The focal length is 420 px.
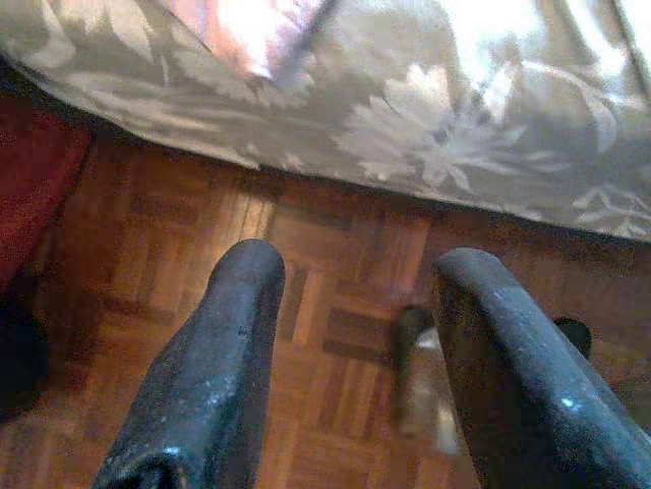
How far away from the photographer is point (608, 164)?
32.9 cm

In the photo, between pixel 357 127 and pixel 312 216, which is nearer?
pixel 357 127

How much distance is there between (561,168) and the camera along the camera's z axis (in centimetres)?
35.1

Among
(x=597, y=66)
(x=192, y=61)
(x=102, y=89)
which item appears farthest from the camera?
(x=102, y=89)

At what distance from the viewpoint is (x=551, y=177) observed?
370mm

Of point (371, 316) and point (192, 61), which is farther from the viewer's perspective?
point (371, 316)

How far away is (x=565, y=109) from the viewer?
11.34 inches

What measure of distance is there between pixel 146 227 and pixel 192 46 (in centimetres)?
46.3

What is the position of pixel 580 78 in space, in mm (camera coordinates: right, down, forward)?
(173, -113, 273)

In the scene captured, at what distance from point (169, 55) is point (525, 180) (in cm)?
33.5

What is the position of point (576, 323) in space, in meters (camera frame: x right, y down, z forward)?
(0.403, 0.124, 0.648)

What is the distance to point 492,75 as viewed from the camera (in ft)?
0.932

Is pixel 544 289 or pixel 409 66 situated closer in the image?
pixel 409 66

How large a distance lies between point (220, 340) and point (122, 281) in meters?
0.732

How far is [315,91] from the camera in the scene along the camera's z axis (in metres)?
0.328

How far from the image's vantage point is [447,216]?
667 millimetres

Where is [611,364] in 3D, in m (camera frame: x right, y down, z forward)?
(0.467, 0.191, 0.656)

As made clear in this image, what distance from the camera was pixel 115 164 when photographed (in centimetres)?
71.8

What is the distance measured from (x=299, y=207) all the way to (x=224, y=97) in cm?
32.5

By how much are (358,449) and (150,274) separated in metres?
0.461

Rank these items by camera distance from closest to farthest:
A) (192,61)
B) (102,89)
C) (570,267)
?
(192,61), (102,89), (570,267)

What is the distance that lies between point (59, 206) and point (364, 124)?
0.627m

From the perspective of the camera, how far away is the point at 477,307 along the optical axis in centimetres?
7.6
